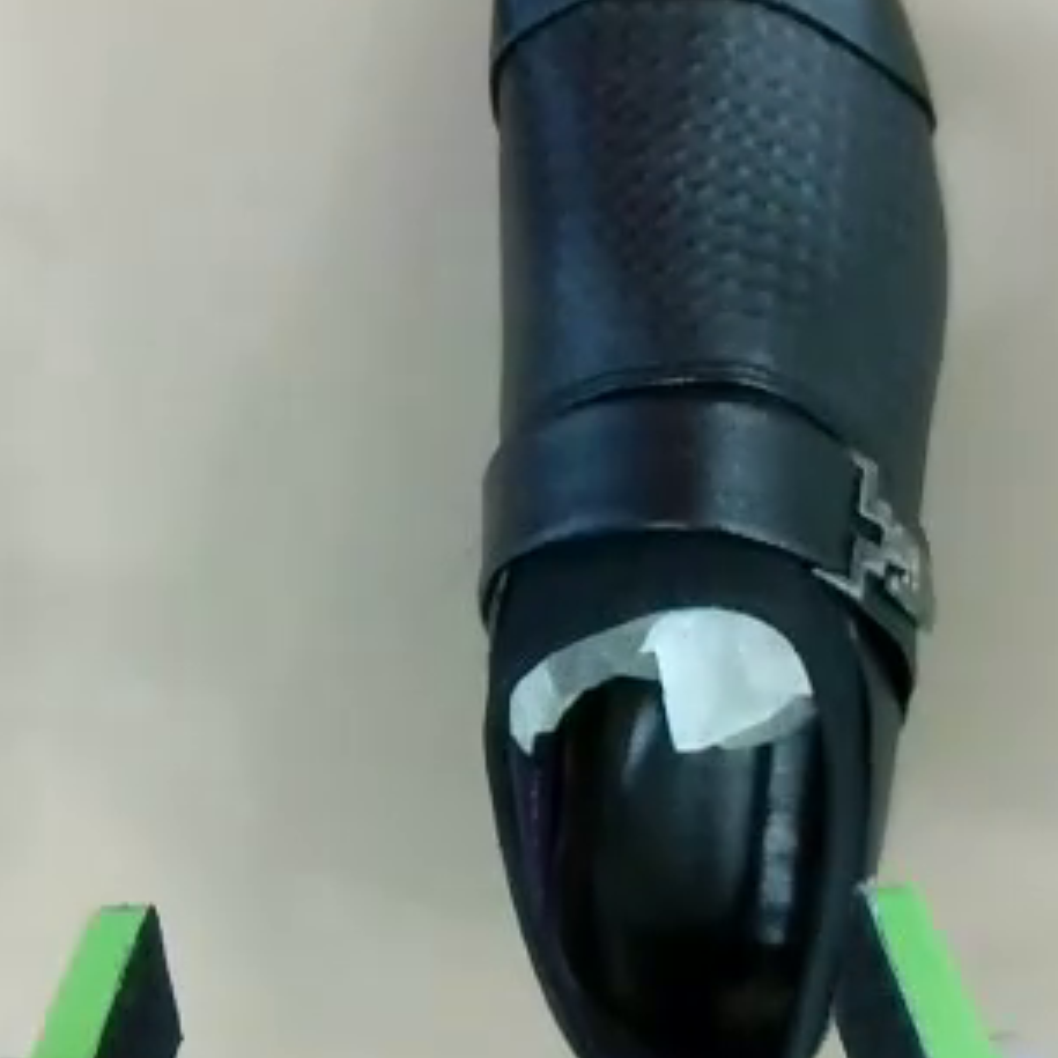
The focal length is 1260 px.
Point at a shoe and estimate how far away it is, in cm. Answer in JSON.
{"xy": [709, 88], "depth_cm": 20.1}
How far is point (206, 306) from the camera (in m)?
0.291
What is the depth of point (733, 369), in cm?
19.3
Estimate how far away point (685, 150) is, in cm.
20.0
